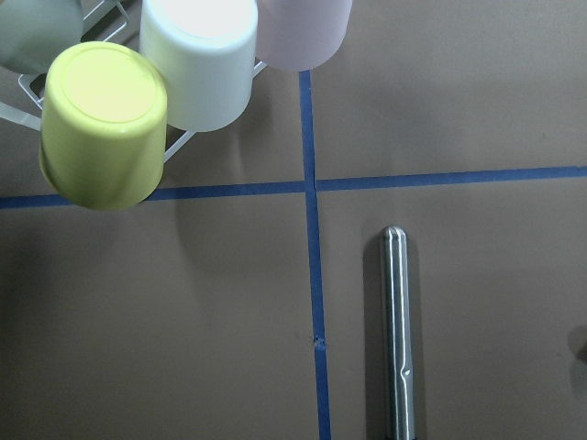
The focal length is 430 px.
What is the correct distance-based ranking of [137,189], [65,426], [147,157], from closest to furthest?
[147,157], [137,189], [65,426]

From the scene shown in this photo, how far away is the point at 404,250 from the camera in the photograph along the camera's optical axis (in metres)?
0.352

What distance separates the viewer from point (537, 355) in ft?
1.203

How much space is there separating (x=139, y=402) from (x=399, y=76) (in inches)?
14.00

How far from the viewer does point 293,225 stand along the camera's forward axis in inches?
14.35

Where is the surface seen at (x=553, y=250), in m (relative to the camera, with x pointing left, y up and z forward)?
(-0.224, -0.024, 0.368)

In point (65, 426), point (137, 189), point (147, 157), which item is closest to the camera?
point (147, 157)

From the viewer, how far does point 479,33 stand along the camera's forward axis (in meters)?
0.368

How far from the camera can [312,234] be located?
0.365m

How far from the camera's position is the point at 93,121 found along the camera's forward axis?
20.7cm

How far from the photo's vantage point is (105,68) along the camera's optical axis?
0.709 ft

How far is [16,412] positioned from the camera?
1.178ft

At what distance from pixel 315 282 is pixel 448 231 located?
0.122 metres

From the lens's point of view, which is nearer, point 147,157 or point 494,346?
point 147,157

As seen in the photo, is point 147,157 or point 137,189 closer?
point 147,157

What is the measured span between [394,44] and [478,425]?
1.102 ft

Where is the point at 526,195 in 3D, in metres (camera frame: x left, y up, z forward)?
(-0.200, 0.023, 0.368)

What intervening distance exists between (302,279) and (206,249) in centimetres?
8.5

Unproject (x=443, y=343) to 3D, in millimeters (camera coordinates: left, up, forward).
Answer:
(-128, -104, 366)

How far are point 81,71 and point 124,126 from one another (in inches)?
1.36

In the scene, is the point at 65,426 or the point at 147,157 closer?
the point at 147,157

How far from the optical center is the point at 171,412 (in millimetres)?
361

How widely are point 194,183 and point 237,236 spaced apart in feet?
0.188
